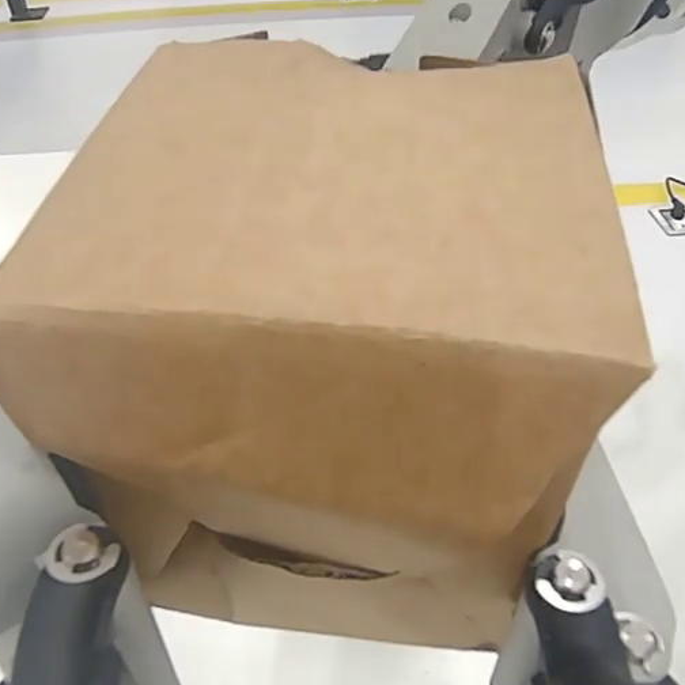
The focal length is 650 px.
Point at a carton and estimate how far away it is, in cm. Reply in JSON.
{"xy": [317, 258], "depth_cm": 7.9}
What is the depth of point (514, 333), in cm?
7.1
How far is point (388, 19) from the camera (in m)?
2.590
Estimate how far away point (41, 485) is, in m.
0.091
